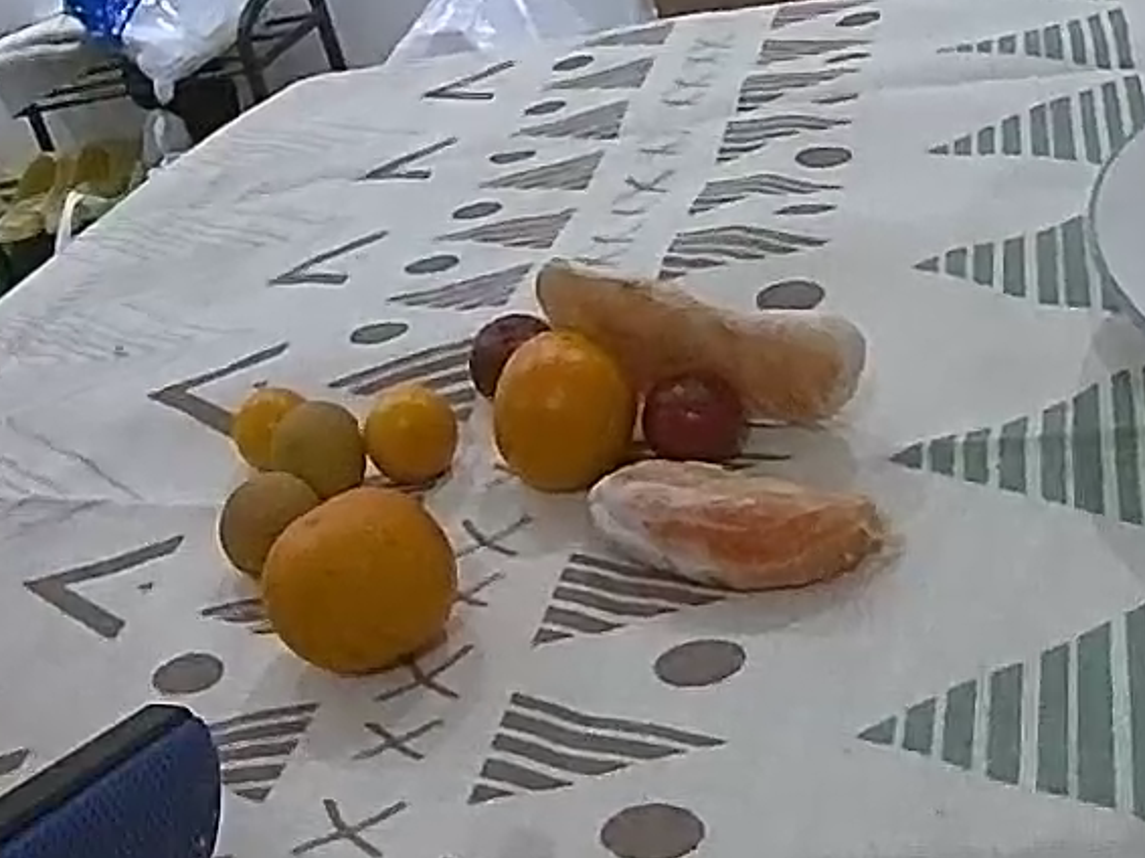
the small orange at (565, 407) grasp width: 34 millimetres
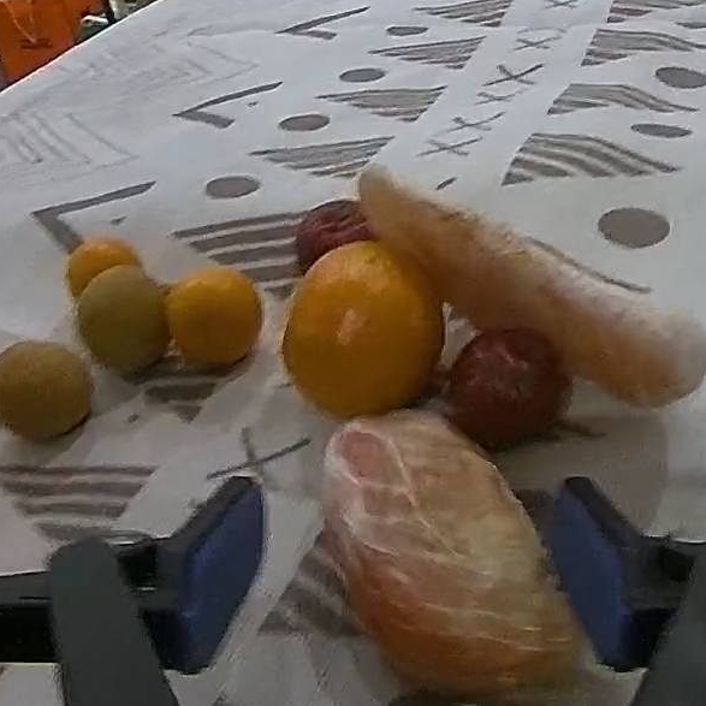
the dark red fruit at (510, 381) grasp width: 25 millimetres
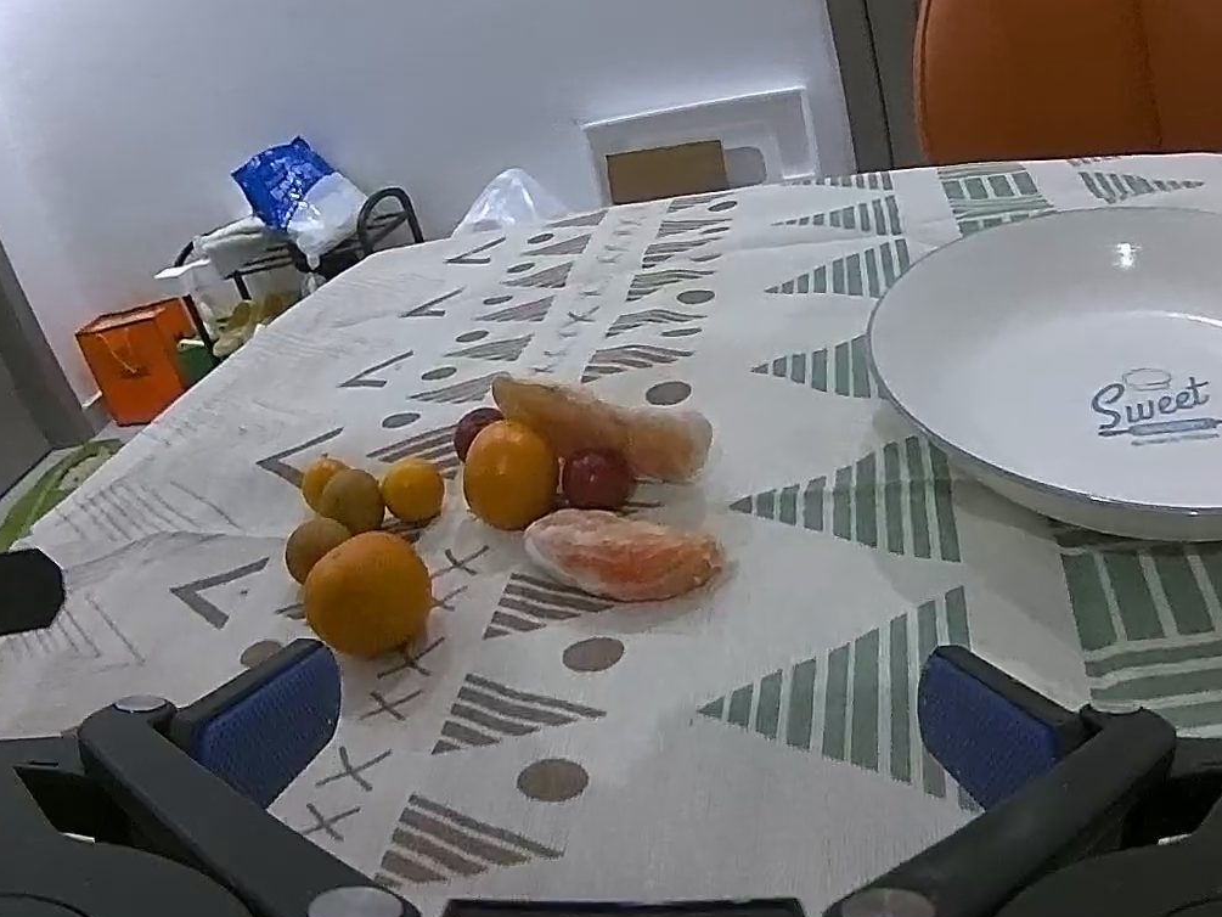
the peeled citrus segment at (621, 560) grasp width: 25 millimetres
